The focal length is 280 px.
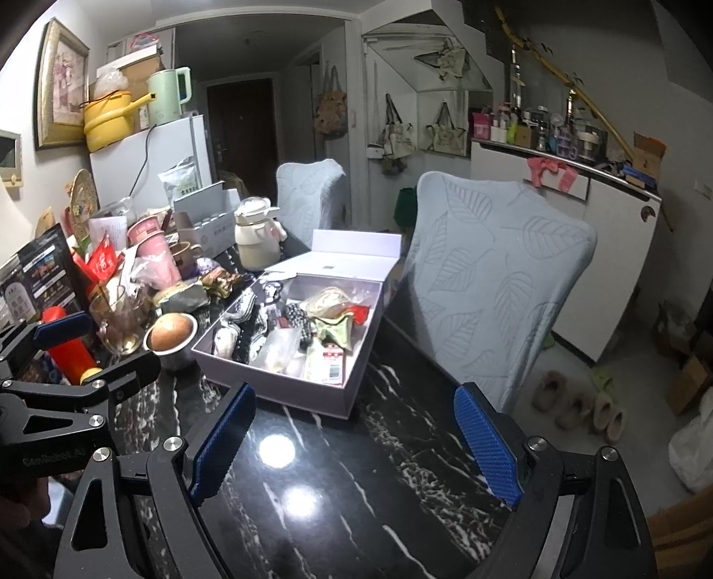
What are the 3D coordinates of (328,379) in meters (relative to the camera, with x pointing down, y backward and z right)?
(0.113, -0.343, -0.036)

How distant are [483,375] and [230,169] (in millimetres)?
3882

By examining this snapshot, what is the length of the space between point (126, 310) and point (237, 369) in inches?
11.07

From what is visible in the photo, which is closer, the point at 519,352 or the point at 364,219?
the point at 519,352

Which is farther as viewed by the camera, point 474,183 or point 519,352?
point 474,183

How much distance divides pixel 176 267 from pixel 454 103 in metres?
2.612

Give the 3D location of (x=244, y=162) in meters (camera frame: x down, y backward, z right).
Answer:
(-1.757, -3.383, -1.518)

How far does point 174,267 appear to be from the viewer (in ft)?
1.762

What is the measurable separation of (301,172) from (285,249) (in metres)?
0.325

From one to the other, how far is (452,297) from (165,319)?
1.827ft

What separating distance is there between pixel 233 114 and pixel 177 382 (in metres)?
3.873

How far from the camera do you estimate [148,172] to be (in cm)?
81.3

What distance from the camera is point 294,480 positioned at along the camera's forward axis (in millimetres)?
240

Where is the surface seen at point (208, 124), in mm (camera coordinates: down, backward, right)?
(-2200, -2891, -1931)

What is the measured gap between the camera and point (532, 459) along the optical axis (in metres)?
0.064

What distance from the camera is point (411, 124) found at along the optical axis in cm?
201.4

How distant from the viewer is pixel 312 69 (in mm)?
2435

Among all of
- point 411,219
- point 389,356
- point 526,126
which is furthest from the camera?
point 411,219

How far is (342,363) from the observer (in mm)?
372

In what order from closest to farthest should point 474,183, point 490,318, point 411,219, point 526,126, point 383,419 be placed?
1. point 383,419
2. point 490,318
3. point 474,183
4. point 526,126
5. point 411,219

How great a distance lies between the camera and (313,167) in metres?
0.857

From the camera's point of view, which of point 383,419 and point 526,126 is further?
point 526,126

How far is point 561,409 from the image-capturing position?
0.987 meters
